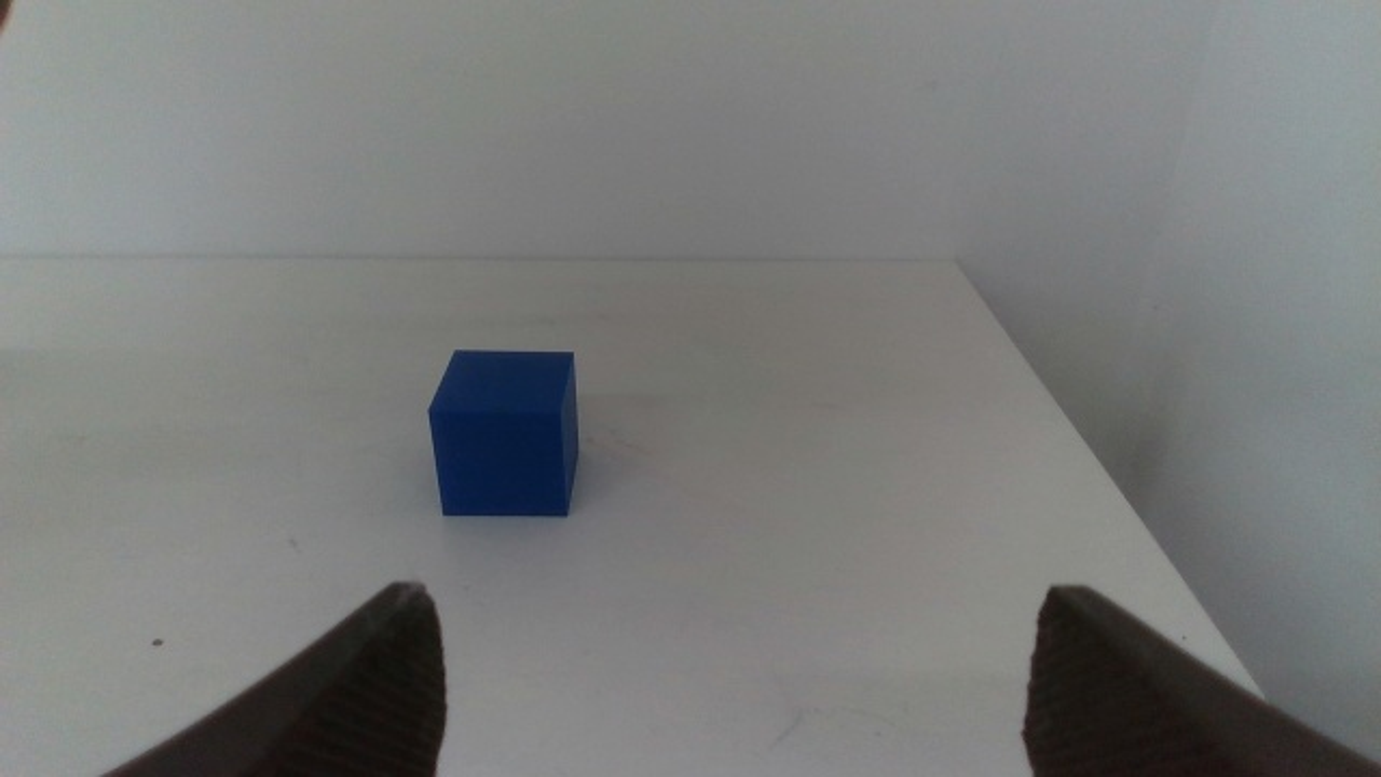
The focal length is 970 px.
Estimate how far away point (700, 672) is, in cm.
33.3
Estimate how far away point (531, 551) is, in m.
0.388
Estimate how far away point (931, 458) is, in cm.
45.5
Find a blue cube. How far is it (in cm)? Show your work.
Position in the image: (503, 434)
Edges: (502, 352), (502, 514)
Size in the image = 514 − 352 = 162 px
Physical size ≈ 6.8 cm
Distance = focal length × physical size ÷ size in the image = 970 × 6.8 ÷ 162 = 40.7 cm
